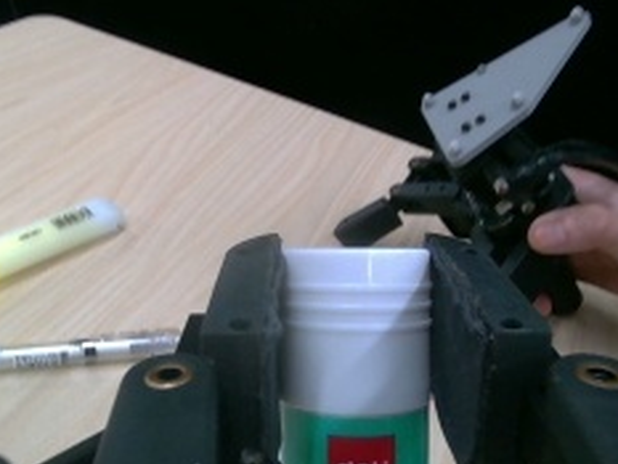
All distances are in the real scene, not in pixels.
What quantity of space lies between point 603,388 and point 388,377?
3.1 centimetres

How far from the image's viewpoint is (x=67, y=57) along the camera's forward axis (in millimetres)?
506

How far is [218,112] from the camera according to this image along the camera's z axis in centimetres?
47.8

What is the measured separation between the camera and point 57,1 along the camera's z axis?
43.68 inches

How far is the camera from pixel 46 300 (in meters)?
0.297

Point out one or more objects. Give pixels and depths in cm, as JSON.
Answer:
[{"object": "glue stick", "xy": [354, 377], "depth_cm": 8.7}]

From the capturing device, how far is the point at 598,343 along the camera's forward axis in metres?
0.350

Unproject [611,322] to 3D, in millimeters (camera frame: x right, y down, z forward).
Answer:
(192, 57, 367)

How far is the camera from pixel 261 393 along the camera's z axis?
0.072 meters

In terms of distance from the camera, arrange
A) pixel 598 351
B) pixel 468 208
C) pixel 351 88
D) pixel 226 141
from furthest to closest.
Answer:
pixel 351 88
pixel 226 141
pixel 598 351
pixel 468 208

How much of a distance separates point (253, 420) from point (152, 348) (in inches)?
8.70

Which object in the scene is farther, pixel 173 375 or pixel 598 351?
pixel 598 351

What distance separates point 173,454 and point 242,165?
37.8cm

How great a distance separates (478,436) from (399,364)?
18 millimetres

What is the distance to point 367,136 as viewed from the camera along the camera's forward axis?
49.1cm

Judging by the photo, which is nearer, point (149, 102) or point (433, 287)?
point (433, 287)

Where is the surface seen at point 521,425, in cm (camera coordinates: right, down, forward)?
(2.7, 2.5, 7.4)

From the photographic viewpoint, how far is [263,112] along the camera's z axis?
49.1cm
